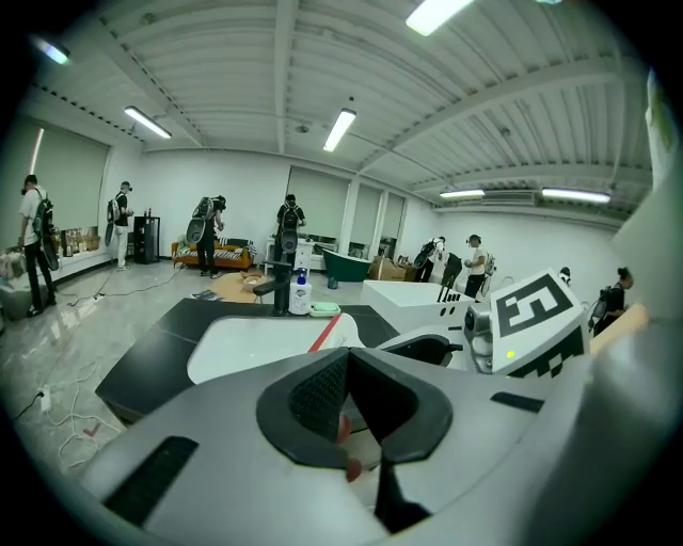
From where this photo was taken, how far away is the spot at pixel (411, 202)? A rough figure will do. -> The depth is 432 centimetres.
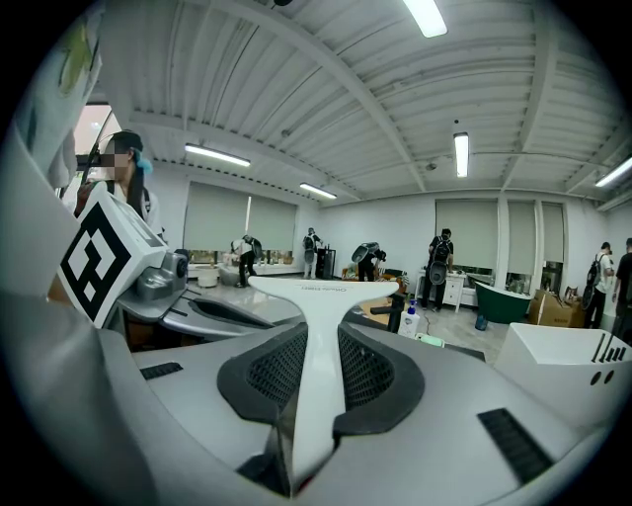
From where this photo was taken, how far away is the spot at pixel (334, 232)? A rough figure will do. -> The depth is 513 centimetres.
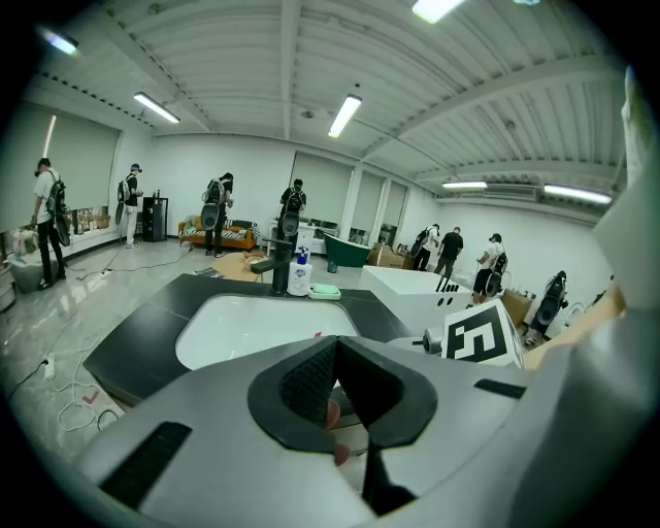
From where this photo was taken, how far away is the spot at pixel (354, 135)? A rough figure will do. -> The depth is 265 centimetres.
